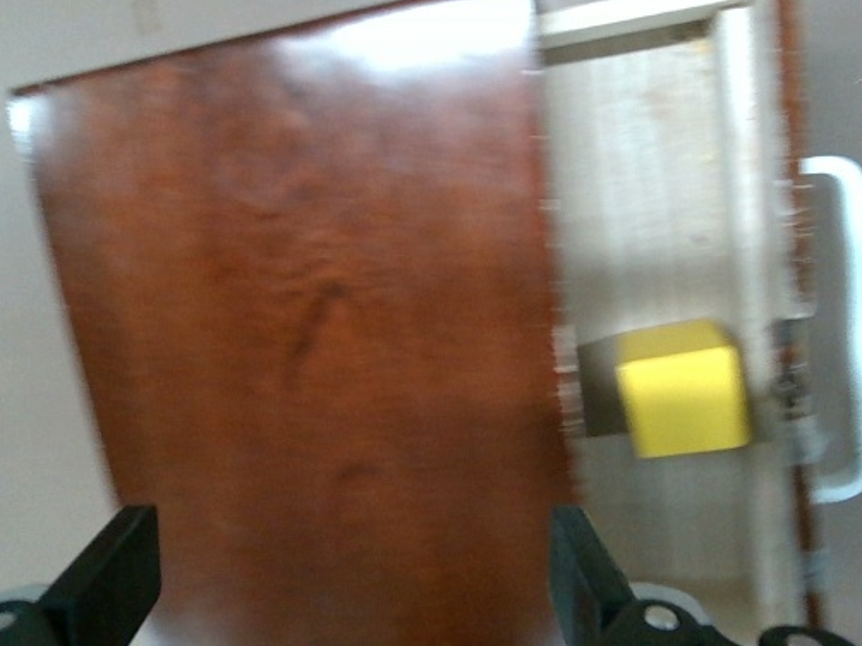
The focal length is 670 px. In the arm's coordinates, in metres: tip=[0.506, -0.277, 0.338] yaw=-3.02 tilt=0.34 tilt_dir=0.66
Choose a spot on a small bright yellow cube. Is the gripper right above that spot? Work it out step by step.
Small bright yellow cube: at (679, 370)
Where the gripper would land: (462, 336)
Error right in the picture ≈ 0.095 m
Error up in the picture ≈ -0.030 m
Picture right, in the arm's axes = (cos(yaw), sin(yaw)) = (cos(-3.02), sin(-3.02)) = (-0.993, -0.121)
Picture up, in the arm's axes = (-sin(yaw), cos(yaw)) = (0.121, -0.993)
Move = error right × picture right + error up × picture up = 0.095 × (-0.993, -0.121) + (-0.030) × (0.121, -0.993) = (-0.098, 0.018) m
New position = tip + move = (0.506, -0.277) + (-0.098, 0.018) = (0.408, -0.259) m
Length of the move = √((-0.098)² + 0.018²) = 0.100 m
Lined up (within 0.02 m)? 0.100 ≥ 0.02, so no
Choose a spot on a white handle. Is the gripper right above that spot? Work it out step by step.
White handle: at (843, 485)
Where the gripper would land: (462, 336)
Error right in the picture ≈ 0.178 m
Error up in the picture ≈ -0.090 m
Picture right, in the arm's axes = (cos(yaw), sin(yaw)) = (cos(-3.02), sin(-3.02)) = (-0.993, -0.121)
Picture up, in the arm's axes = (-sin(yaw), cos(yaw)) = (0.121, -0.993)
Move = error right × picture right + error up × picture up = 0.178 × (-0.993, -0.121) + (-0.090) × (0.121, -0.993) = (-0.188, 0.068) m
New position = tip + move = (0.506, -0.277) + (-0.188, 0.068) = (0.318, -0.209) m
Length of the move = √((-0.188)² + 0.068²) = 0.200 m
Lined up (within 0.02 m)? 0.200 ≥ 0.02, so no
